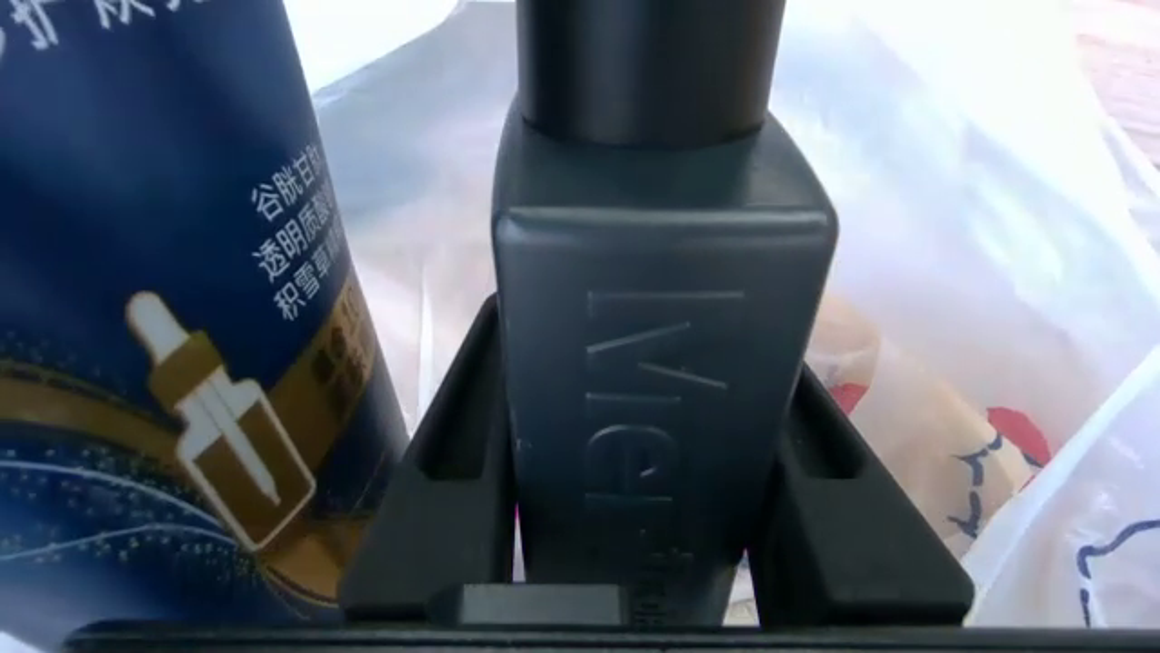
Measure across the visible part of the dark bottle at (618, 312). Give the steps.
Actual size ≈ 3.2 cm
Edge pixels: (501, 312), (814, 312)
Size in pixels = 814 - 501 = 313 px
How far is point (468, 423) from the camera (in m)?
0.088
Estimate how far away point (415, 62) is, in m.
0.170
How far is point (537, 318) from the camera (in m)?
0.060
